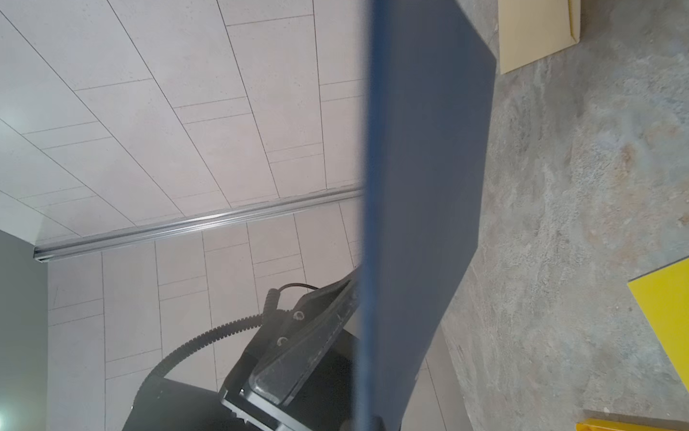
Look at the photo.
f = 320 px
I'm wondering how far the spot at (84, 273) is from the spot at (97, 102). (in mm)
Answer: 524 mm
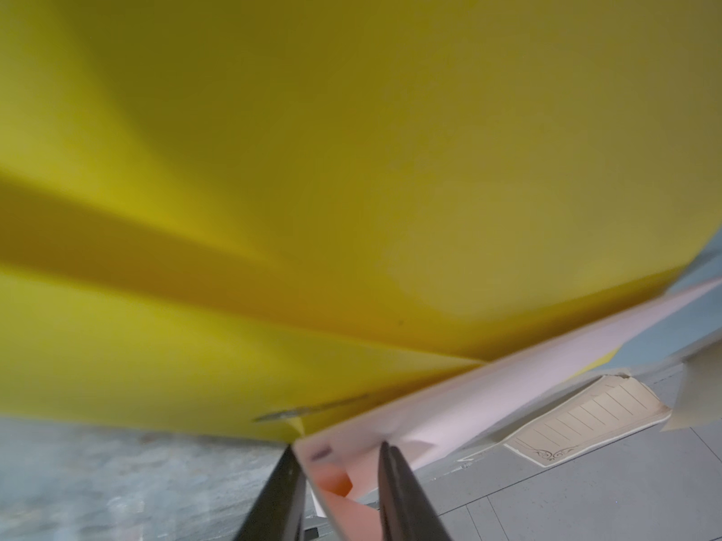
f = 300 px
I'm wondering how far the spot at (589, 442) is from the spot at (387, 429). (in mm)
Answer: 336 mm
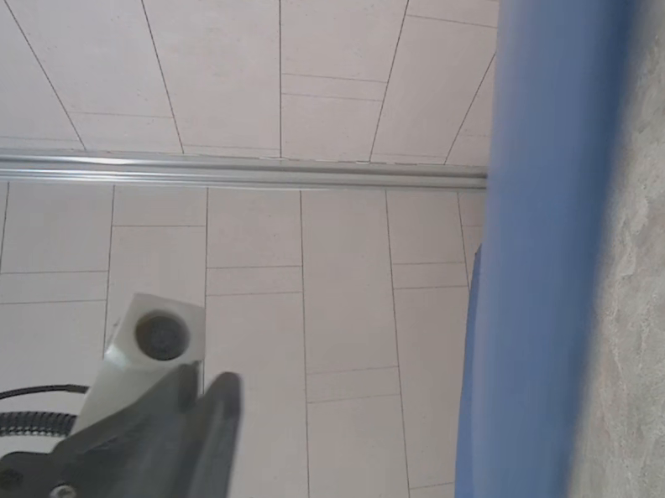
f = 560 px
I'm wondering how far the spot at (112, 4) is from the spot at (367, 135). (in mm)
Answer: 343 mm
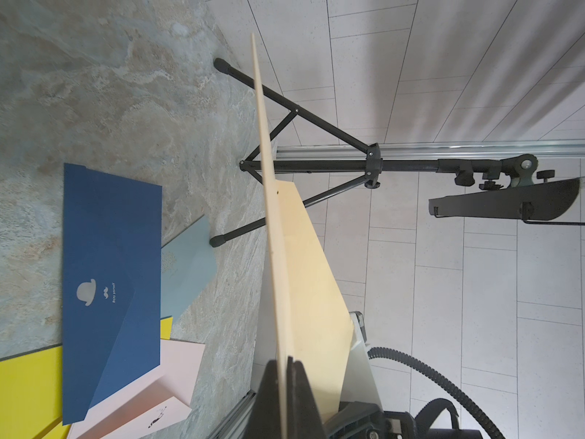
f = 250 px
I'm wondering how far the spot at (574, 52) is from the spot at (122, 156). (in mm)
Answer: 688 mm
